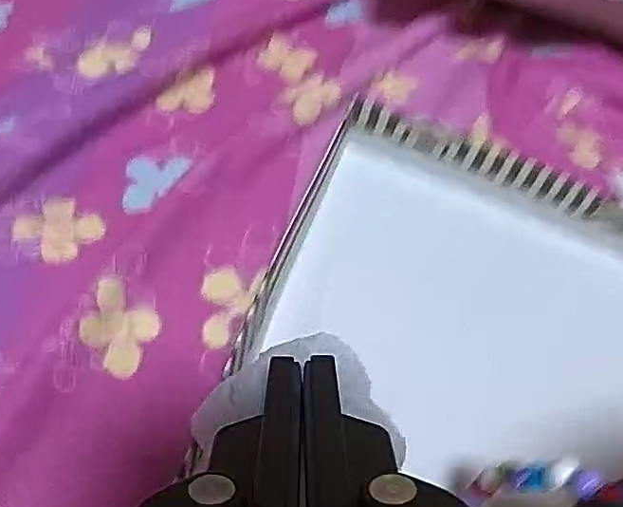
| the spot at (255, 343) or the spot at (380, 247) farther away | The spot at (380, 247). |
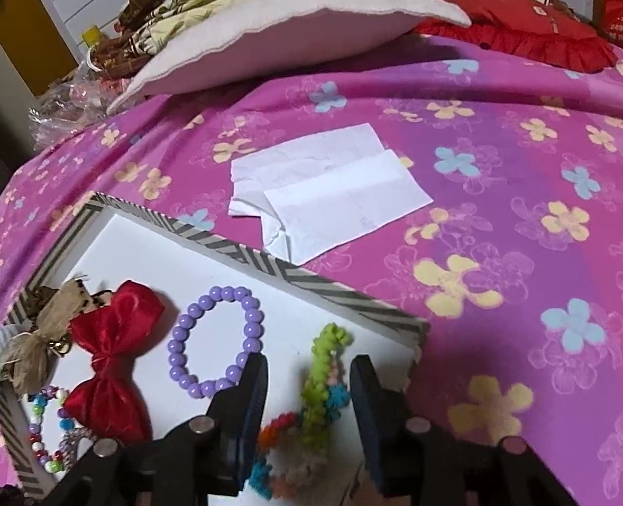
| the spot at (317, 162) or the spot at (498, 242) farther away | The spot at (317, 162). |
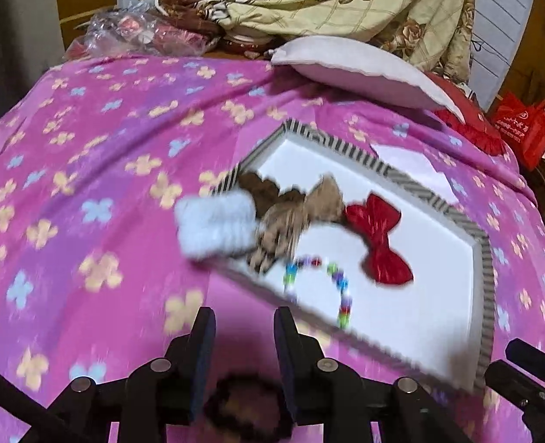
| the spot at (367, 147) or the spot at (253, 246) farther away | The spot at (367, 147). |
